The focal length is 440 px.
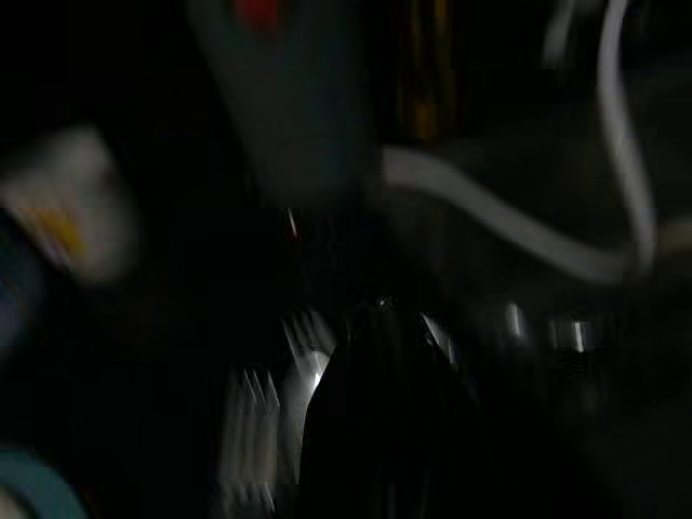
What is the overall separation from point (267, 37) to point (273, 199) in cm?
12.4

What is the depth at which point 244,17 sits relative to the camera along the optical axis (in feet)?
0.92

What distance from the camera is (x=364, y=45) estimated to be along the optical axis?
0.34 metres

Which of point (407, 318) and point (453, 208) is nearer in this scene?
point (407, 318)

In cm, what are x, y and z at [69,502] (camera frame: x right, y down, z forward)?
(-12.4, 10.9, 19.5)

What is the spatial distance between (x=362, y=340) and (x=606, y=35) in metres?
0.29

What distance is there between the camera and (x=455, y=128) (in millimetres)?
423

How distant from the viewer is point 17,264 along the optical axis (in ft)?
1.08

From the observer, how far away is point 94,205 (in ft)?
1.11

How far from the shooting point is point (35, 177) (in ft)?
1.02

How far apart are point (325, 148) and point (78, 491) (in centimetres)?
26.8

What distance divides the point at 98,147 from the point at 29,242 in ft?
0.31

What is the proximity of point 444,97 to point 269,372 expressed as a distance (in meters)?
0.32

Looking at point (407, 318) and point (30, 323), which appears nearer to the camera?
point (407, 318)

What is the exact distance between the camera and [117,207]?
350 mm

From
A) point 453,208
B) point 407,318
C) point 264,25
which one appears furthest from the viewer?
point 453,208

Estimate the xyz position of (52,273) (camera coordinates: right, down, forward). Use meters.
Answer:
(-0.237, 0.014, 0.350)

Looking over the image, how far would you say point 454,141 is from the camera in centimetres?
41.7

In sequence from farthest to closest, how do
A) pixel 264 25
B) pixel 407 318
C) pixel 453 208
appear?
pixel 453 208 → pixel 264 25 → pixel 407 318

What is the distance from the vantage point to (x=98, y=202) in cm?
33.8

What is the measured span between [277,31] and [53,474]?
27.6 cm

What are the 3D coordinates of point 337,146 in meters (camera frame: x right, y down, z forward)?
(-0.010, -0.088, 0.358)
